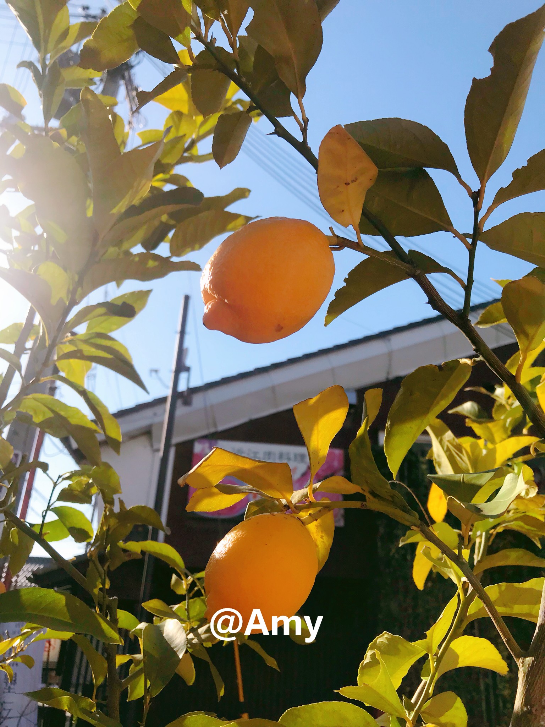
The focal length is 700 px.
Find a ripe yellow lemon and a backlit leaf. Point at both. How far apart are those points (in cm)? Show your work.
Ripe yellow lemon: at (267, 280), depth ~ 35.0 cm
Backlit leaf: at (420, 405), depth ~ 39.0 cm
Offset across the image ~ 10.7 cm
Depth offset = 39.0 - 35.0 = 4.0 cm
Total distance = sqrt(offset across the image**2 + depth offset**2) = sqrt(10.7**2 + 4.0**2) = 11.4 cm
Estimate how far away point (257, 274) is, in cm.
35.1
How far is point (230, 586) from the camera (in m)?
0.35
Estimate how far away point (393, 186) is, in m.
0.39
